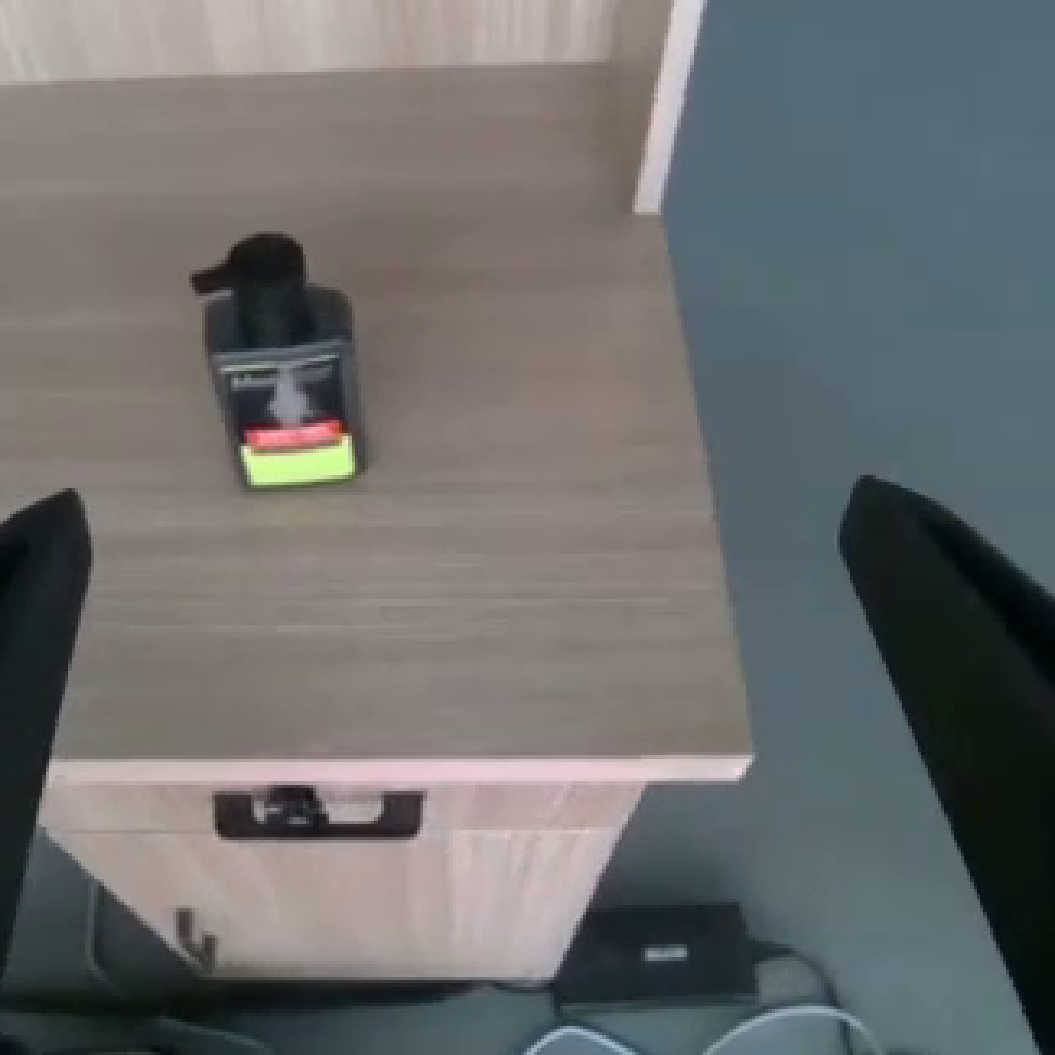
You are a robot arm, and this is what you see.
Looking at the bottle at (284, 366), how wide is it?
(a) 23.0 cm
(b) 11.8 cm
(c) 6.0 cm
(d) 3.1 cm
c
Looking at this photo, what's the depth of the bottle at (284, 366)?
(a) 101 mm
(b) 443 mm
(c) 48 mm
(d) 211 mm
b
